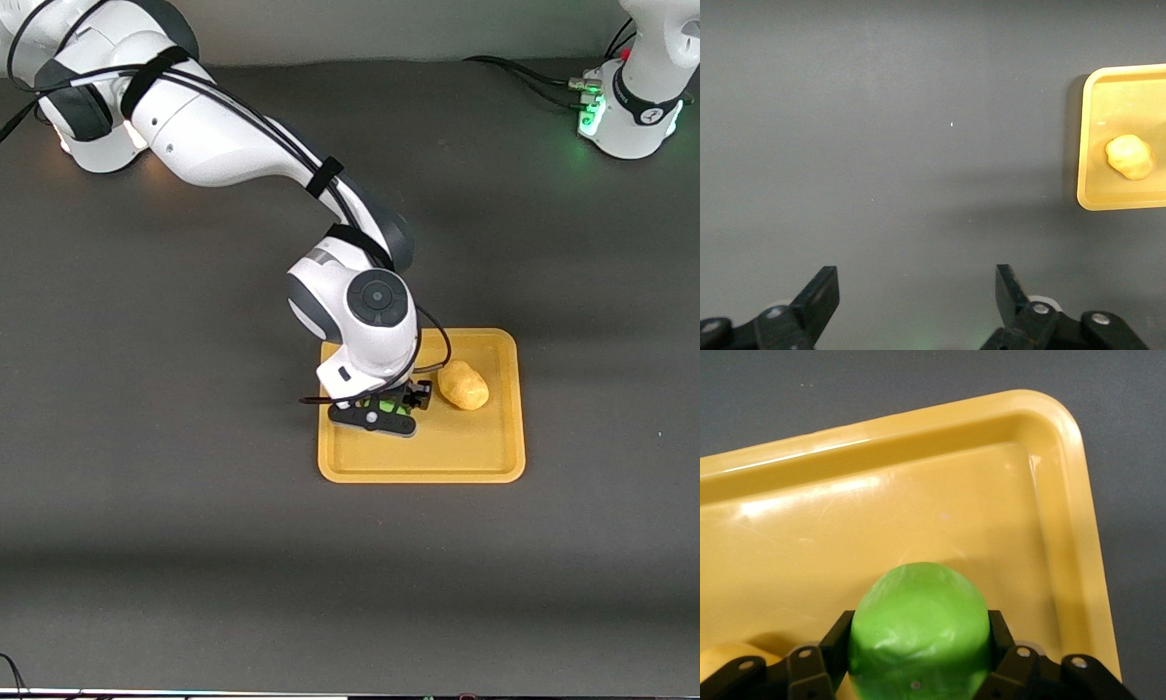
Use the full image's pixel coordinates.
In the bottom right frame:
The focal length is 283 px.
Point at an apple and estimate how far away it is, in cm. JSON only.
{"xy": [919, 631], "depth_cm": 12.1}
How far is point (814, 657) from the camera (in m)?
0.11
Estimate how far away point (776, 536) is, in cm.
20.5
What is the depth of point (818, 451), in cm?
16.7
